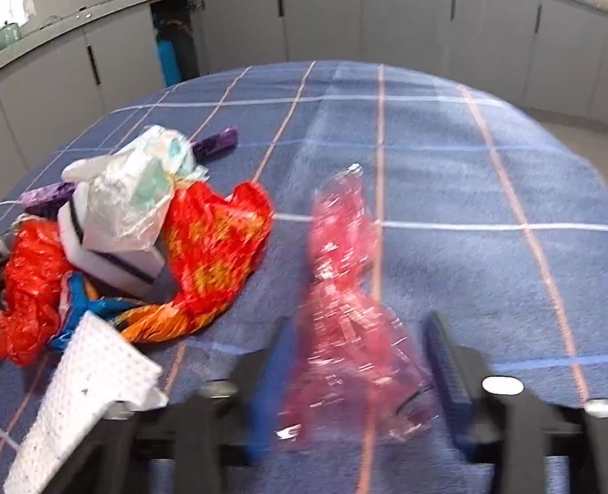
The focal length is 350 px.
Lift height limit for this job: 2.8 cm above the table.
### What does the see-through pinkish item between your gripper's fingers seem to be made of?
It seems to be made of thin, clear plastic.

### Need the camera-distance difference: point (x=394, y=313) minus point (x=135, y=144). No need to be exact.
-48 mm.

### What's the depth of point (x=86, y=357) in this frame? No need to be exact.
115 mm.

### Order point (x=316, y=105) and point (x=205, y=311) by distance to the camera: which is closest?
Point (x=205, y=311).

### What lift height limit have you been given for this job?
2.8 cm above the table

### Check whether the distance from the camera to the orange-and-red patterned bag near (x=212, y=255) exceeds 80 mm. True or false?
True.

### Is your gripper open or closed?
It is open.

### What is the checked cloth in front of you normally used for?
It is normally used to cover and protect a table.

